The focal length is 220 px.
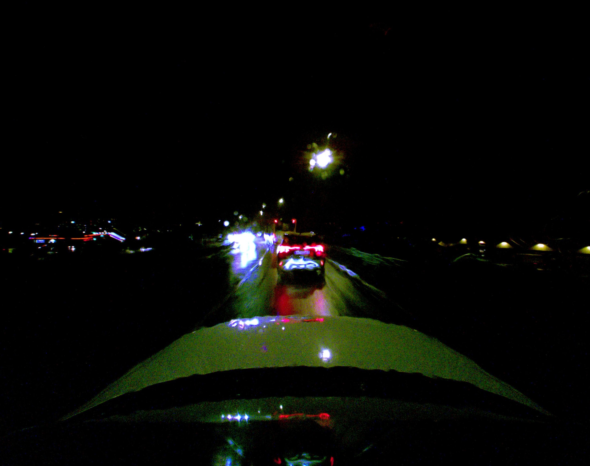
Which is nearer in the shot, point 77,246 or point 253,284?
point 253,284

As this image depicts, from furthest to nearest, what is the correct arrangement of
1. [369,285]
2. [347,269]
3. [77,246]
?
[77,246] > [347,269] > [369,285]

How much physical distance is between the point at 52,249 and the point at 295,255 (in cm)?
912

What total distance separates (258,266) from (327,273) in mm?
4051

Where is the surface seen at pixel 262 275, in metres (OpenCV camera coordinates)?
(-1.32, 1.59, 8.02)

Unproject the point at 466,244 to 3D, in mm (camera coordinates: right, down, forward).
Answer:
(5464, 400, 7206)

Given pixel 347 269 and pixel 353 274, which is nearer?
pixel 353 274

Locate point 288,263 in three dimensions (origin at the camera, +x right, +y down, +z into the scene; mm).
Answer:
(-323, 1003, 7064)

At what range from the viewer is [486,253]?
6556 millimetres

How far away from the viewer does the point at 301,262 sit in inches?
276

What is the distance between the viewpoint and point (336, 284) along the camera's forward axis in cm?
653

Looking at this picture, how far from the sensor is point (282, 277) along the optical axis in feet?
22.9

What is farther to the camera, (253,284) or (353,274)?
(353,274)

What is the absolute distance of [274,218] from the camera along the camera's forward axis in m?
22.5

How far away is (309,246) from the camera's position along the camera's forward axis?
717 cm

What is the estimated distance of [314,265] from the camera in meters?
7.11

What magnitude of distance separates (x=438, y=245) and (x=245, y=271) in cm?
768

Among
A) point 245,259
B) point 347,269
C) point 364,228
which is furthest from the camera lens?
point 364,228

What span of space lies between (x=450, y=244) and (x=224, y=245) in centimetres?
2098

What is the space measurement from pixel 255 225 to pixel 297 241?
70.4 meters

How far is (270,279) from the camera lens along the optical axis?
23.8 feet

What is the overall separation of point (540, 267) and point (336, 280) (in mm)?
4788

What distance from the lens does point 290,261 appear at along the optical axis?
710 centimetres
